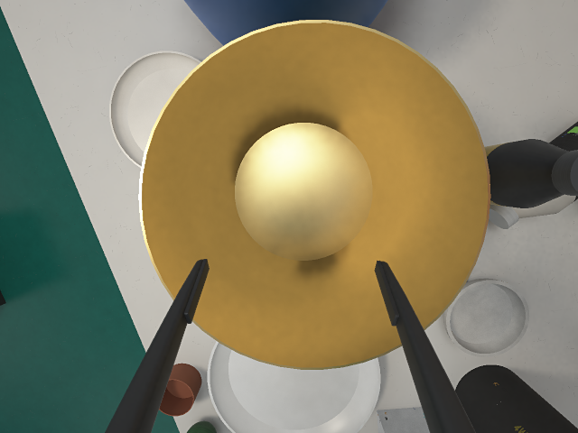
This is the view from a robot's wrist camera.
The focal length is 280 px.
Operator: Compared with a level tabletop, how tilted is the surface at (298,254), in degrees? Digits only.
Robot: 0
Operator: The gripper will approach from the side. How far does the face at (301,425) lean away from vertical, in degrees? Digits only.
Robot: 89
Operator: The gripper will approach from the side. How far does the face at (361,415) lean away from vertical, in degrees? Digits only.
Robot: 42
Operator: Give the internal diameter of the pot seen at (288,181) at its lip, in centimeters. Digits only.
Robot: 20.2
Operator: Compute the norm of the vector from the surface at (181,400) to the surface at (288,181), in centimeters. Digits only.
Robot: 32.4
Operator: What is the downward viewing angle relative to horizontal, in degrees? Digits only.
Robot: 83
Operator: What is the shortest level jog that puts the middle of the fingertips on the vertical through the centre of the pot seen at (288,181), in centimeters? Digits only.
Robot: 2.3
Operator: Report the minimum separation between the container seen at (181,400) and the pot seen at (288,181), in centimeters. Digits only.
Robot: 18.3
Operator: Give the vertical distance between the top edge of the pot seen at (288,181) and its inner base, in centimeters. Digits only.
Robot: 18.1
